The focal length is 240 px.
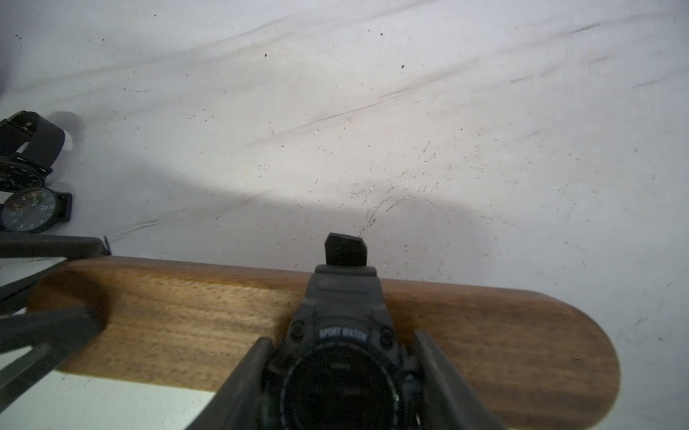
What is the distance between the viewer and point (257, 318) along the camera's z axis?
10.3 cm

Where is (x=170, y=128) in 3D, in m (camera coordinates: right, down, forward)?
(-0.164, -0.074, 0.234)

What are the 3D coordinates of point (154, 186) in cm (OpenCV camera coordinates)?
(-16.8, -2.0, 21.9)

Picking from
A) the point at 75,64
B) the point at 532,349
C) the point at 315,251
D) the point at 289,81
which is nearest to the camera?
the point at 532,349

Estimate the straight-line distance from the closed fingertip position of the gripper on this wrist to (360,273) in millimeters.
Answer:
28

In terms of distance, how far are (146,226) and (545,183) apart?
33.8 cm

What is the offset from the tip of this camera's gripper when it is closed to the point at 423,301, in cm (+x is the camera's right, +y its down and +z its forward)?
(3.4, -1.6, 0.5)

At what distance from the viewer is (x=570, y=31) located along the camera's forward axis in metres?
0.234

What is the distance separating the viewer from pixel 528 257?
182mm

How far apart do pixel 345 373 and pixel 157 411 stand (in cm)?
18.6

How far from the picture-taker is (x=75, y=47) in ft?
0.896

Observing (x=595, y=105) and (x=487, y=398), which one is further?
(x=595, y=105)

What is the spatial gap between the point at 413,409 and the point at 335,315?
0.113 feet

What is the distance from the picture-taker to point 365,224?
197mm

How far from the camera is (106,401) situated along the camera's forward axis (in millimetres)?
176

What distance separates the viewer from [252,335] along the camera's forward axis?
10.2 cm

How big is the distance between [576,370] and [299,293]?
0.366ft

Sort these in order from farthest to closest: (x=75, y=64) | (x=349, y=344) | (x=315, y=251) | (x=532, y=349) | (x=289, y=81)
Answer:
(x=75, y=64)
(x=289, y=81)
(x=315, y=251)
(x=532, y=349)
(x=349, y=344)

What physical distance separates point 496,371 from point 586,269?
14.8 cm

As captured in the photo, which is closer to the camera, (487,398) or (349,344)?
(349,344)

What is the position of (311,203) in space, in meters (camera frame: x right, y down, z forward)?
(-0.025, -0.005, 0.205)

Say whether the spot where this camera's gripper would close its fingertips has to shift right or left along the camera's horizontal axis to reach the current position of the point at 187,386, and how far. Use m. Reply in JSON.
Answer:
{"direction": "left", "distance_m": 0.067}

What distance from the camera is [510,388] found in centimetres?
9.4

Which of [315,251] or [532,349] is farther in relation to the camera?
[315,251]

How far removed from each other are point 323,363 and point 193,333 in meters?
0.066

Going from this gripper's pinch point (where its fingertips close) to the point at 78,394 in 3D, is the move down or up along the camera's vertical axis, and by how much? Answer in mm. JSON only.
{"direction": "down", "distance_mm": 77}

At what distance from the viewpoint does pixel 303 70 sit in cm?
24.3
